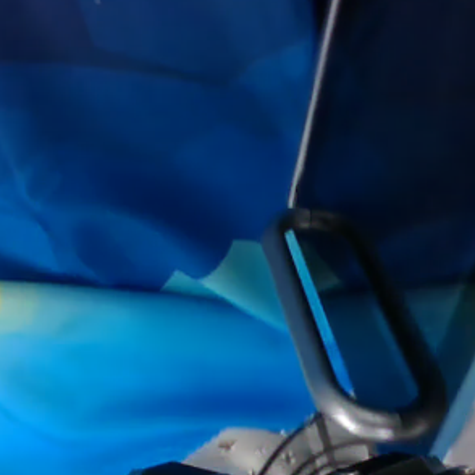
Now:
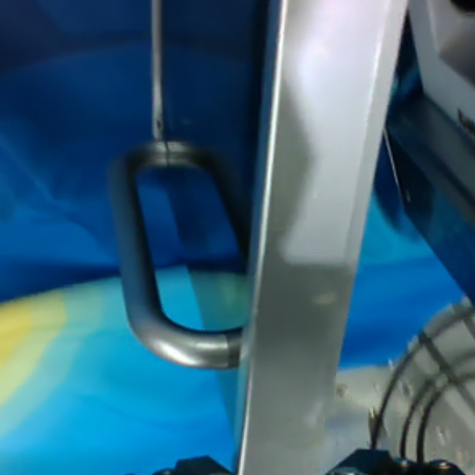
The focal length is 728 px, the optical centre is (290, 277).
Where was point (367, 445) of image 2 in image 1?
out of view
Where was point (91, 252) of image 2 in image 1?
[41, 256]
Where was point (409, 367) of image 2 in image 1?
[297, 439]
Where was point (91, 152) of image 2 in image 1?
[78, 164]
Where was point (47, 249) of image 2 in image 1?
out of view
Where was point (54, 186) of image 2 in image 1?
[31, 185]
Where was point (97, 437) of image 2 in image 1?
out of view
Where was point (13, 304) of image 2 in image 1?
out of view
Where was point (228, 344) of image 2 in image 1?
moved
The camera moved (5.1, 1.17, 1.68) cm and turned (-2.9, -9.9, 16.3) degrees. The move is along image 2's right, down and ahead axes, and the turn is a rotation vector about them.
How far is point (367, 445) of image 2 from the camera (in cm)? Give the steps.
In image 1: out of view, so can't triangulate
Depth by eye ≈ 63.4 cm
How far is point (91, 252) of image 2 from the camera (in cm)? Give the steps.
In image 1: (41, 256)
Lens distortion: small
Without the rotation = (41, 256) rotated by (2.9, 9.9, -16.3) degrees = (172, 272)
Shift in x = 172 - 91 = 81 px
Pixels from centre = 172 - 290 = -118 px
Depth = (focal length × move right - pixels from centre × move ahead) / shift = (728 × 5.1 - (-118) × 1.68) / 81 = (3712.8 - (-198.24)) / 81 = 3911.04 / 81 = 48.3 cm
